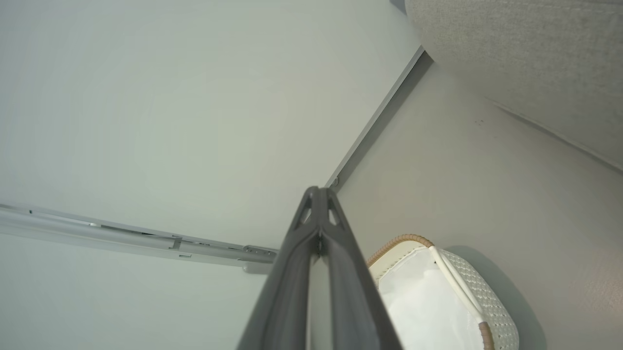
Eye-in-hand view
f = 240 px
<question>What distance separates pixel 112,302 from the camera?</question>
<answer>I'd estimate 583 mm.</answer>
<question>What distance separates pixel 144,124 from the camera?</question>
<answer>I'd estimate 611 mm.</answer>
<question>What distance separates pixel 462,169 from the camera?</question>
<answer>I'd estimate 506 mm.</answer>
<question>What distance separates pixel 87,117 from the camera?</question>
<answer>I'd estimate 568 mm.</answer>
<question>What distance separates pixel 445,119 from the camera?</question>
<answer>I'd estimate 581 mm.</answer>
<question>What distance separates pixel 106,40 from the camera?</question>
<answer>I'd estimate 490 mm.</answer>
